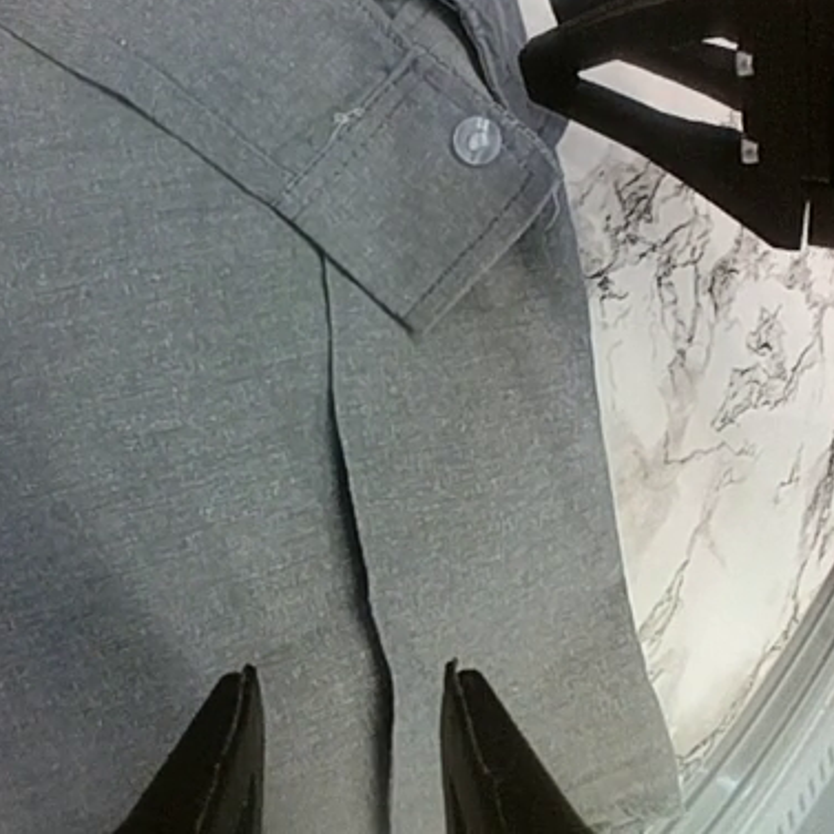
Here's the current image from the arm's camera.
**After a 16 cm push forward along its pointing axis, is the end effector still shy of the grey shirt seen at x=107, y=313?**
No

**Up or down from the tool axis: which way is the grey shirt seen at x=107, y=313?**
Up

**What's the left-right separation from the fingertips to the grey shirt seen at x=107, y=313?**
Left by 54 mm

